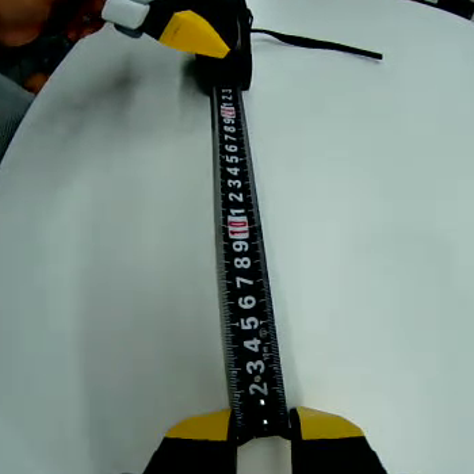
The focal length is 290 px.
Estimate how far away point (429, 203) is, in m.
0.161
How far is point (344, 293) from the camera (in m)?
0.143
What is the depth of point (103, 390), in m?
0.127
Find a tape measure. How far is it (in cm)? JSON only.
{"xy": [255, 381], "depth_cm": 11.2}
